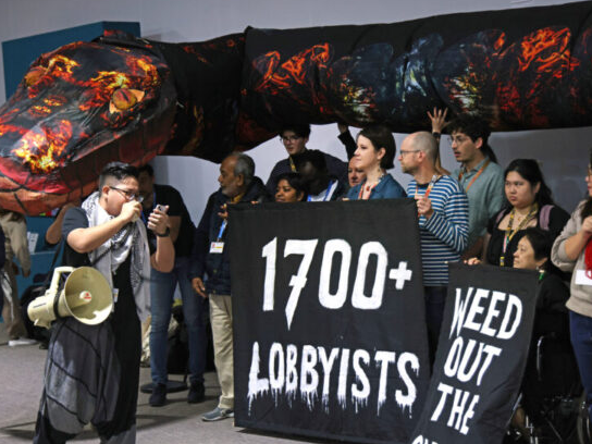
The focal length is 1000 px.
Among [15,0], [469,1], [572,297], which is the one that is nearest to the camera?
[572,297]

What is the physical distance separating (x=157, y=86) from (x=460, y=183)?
1.76m

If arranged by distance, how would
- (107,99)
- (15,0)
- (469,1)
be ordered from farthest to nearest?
1. (15,0)
2. (469,1)
3. (107,99)

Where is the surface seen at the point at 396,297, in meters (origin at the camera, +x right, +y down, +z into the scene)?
(0.51, 0.38, 5.02)

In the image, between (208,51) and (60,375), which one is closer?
(60,375)

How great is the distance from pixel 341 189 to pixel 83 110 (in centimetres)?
163

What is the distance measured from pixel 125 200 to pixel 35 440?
3.82 ft

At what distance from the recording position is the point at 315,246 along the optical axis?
5369 millimetres

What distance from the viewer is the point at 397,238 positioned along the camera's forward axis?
5010 mm

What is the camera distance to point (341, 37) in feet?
18.8

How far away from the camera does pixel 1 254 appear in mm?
6015

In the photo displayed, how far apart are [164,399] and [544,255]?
2900 mm

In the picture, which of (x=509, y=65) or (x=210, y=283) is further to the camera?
(x=210, y=283)

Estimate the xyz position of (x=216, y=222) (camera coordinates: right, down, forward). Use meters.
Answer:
(-0.49, 0.00, 6.22)

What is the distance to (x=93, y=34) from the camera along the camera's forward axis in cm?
942

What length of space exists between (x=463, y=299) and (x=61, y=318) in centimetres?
185

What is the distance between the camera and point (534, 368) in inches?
178

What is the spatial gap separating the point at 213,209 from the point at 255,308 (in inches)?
35.5

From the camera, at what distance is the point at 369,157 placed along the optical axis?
531 centimetres

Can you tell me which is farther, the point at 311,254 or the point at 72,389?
the point at 311,254

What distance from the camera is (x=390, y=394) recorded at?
5027mm

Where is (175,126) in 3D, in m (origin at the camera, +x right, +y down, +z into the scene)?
(-0.69, -0.55, 5.78)

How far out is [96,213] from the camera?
4.62m
